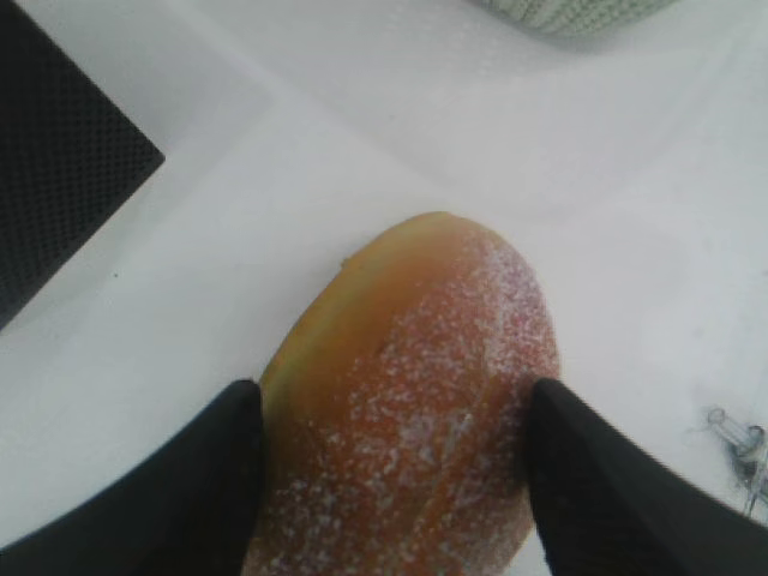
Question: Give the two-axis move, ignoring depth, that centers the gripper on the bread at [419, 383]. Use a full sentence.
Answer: To point right at the bread at [419, 383], I need to shift 4 millimetres to the right and 15 millimetres up.

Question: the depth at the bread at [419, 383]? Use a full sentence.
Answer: The bread at [419, 383] sits 108 millimetres from the camera.

